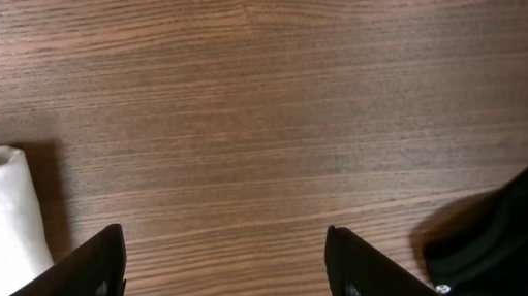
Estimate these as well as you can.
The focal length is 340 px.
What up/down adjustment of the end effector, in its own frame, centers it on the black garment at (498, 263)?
10.6 centimetres down
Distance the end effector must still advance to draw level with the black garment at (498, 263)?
8.9 centimetres
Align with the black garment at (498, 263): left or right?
right
